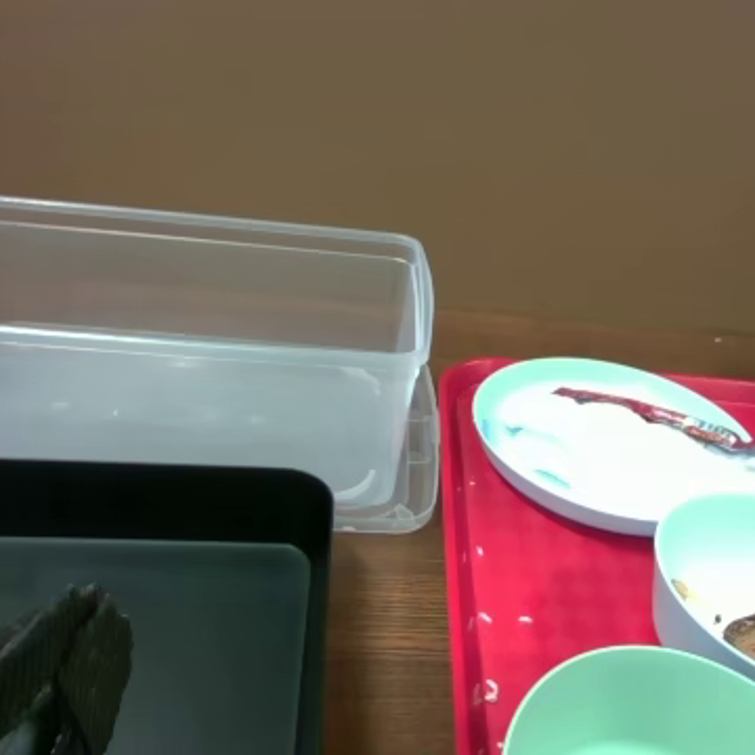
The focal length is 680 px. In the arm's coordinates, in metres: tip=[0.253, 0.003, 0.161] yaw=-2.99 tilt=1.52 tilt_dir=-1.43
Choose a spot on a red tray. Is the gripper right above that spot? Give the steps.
Red tray: pixel (548, 577)
Going straight down, the gripper lands: below the image
Offset right in the image ≈ 0.070 m
Offset up in the image ≈ 0.185 m
Image right, in the arm's axes = (cos(yaw), sin(yaw)) = (cos(-2.99), sin(-2.99)) = (-0.989, -0.151)
Image up, in the arm's axes = (-sin(yaw), cos(yaw)) = (0.151, -0.989)
Move = offset right × image right + offset up × image up = 0.070 × (-0.989, -0.151) + 0.185 × (0.151, -0.989) = (-0.041, -0.194) m
Goal = tip + move = (0.253, 0.003) + (-0.041, -0.194) = (0.212, -0.191) m
Length of the move = √((-0.041)² + (-0.194)²) = 0.198 m
Lined up (within 0.02 m)? 0.198 ≥ 0.02, so no
